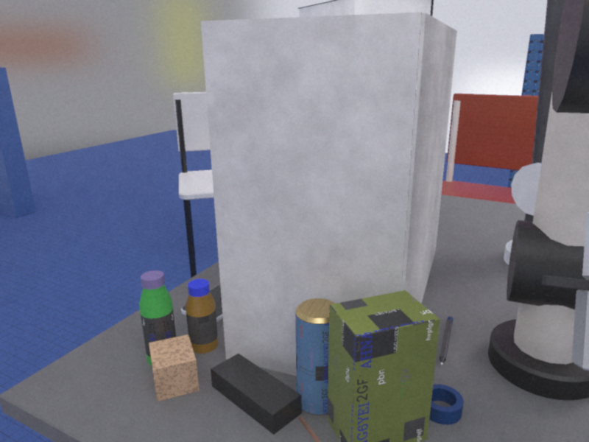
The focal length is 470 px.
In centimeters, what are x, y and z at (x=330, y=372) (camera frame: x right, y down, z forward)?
(4.1, 16.9, 52.1)

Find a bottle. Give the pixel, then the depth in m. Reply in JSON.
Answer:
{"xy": [201, 317], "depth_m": 0.659}

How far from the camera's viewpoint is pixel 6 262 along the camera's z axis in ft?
8.112

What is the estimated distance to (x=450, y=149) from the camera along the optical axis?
209.7cm

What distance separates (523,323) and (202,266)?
1.951 m

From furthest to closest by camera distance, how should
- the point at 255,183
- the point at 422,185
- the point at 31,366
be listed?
the point at 31,366, the point at 422,185, the point at 255,183

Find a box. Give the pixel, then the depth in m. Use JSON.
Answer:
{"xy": [174, 367], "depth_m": 0.579}

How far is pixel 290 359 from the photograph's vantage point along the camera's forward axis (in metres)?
0.625

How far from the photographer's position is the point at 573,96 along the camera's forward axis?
0.275 meters

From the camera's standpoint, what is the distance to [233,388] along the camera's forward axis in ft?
1.874

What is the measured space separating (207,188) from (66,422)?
1.588 metres

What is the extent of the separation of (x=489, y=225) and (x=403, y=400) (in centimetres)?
78.1

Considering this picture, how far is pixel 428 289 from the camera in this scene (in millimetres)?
854

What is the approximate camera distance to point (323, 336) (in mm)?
519

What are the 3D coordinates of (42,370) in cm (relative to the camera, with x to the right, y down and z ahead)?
(-35.0, 20.7, 64.8)

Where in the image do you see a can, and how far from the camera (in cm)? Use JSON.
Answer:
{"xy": [313, 354], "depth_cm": 52.8}

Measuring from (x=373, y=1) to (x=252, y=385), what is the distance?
1.625 feet

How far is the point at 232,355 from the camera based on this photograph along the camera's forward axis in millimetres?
661

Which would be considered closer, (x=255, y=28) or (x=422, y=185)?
(x=255, y=28)

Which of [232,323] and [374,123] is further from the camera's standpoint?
[232,323]
